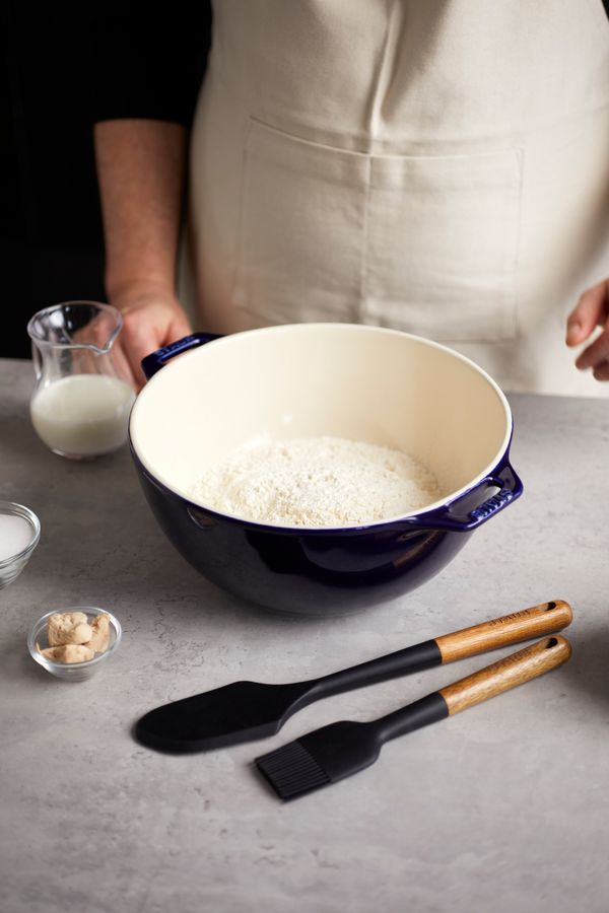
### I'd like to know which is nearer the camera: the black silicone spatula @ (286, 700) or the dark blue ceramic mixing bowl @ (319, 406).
The black silicone spatula

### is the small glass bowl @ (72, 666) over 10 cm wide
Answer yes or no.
No

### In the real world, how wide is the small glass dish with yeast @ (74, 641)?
5.9 cm

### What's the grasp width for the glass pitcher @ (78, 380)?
7.0 cm

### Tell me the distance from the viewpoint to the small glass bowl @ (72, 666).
89.1 cm

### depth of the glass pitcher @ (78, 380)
113.4 cm

